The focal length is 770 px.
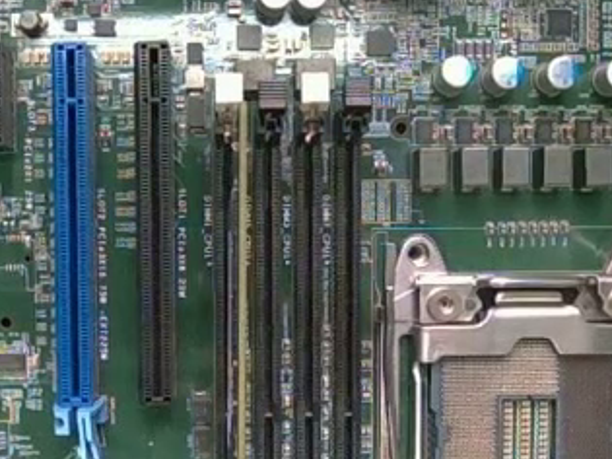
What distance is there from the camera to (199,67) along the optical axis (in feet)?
0.64

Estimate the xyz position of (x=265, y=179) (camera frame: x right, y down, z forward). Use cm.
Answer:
(-1.1, -1.2, 19.6)

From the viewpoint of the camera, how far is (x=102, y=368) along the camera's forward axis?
0.631ft

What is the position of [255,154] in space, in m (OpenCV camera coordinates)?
(-0.013, -0.019, 0.195)

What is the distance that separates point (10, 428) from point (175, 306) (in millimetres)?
54

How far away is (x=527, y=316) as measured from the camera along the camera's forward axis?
0.20 meters

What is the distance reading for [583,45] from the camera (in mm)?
210

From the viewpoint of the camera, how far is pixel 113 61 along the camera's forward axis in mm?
194

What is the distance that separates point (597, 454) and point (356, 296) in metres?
0.07

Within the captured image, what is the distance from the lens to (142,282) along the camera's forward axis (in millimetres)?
191

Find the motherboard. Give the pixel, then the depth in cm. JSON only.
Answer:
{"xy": [10, 282], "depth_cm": 19.0}

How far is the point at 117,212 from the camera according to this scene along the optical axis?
193mm

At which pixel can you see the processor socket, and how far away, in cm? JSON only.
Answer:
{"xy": [533, 438], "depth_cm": 20.5}

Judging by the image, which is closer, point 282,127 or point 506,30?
point 282,127

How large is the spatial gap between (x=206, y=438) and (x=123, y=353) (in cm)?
3.1

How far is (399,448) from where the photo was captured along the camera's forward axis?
0.20 meters

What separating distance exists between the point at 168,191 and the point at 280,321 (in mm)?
44

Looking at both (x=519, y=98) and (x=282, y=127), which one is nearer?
(x=282, y=127)

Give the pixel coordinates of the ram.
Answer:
[245, 300]
